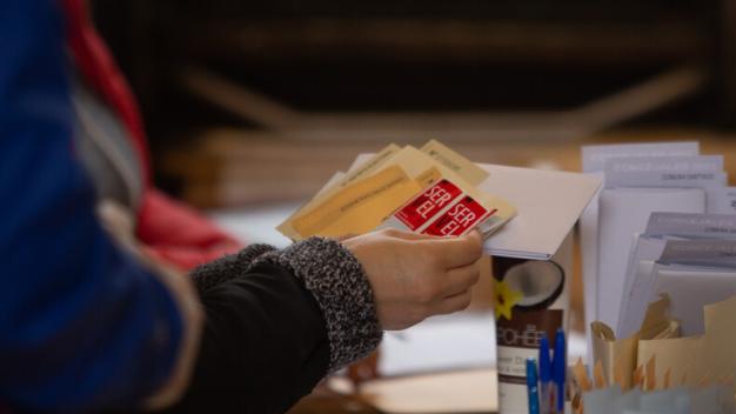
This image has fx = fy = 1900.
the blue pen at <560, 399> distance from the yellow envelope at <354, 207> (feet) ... 1.1
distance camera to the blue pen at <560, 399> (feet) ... 5.1
